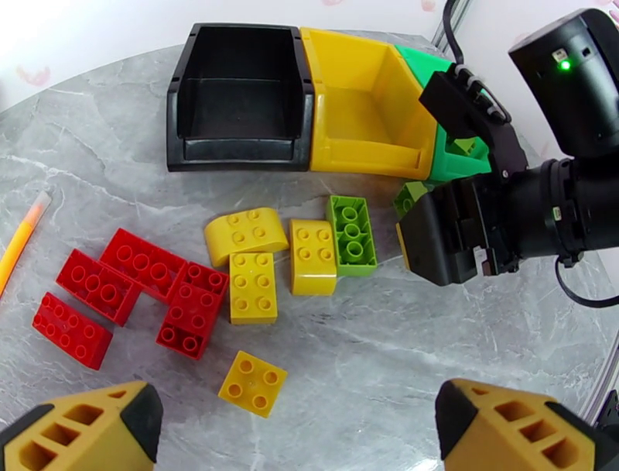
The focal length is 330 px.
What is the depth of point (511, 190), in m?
0.165
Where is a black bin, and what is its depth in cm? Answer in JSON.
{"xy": [236, 152], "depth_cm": 25.5}
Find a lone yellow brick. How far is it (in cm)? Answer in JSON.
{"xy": [249, 383], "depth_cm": 17.3}
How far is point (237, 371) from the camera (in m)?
0.177
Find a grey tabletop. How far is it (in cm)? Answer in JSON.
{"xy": [387, 348], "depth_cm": 23.8}
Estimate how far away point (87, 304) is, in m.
0.191
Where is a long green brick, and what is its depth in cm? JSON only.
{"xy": [351, 234], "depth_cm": 26.4}
